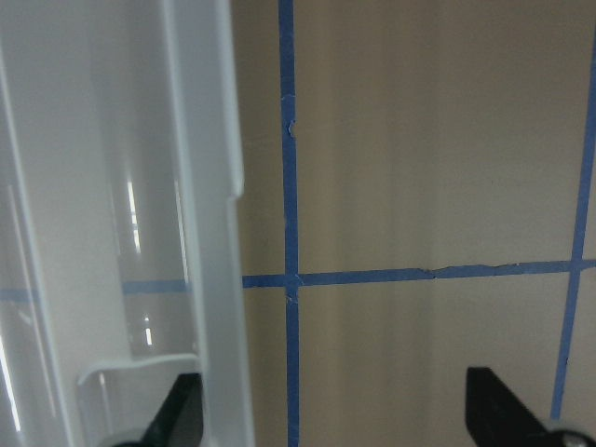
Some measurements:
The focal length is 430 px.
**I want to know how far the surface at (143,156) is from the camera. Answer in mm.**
approx. 302 mm

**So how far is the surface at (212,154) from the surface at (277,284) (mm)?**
approx. 109 mm

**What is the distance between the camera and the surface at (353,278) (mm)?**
approx. 340 mm

